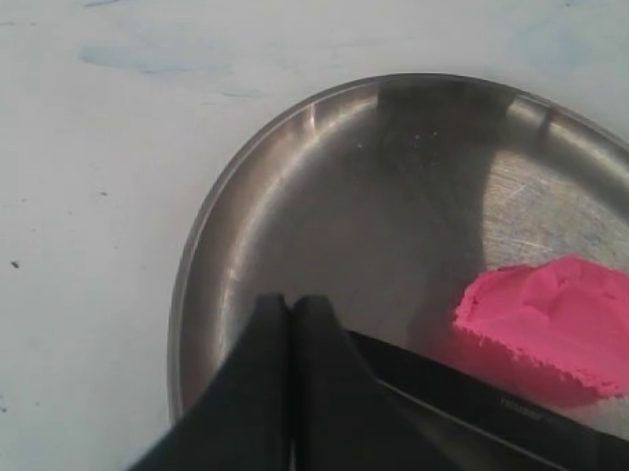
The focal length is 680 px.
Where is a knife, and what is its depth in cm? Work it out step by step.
Pixel: (624, 470)
Edge pixels: (527, 455), (545, 410)
Size in the image = √((545 − 527)² + (455 − 410)²) = 48 px
Physical size ≈ 1.6 cm
Distance = focal length × physical size / size in the image = 680 × 1.6 / 48 = 22.7 cm
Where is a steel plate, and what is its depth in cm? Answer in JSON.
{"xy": [397, 187], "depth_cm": 28.9}
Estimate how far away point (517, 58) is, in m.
0.37
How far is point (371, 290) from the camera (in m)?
0.26
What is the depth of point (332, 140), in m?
0.29
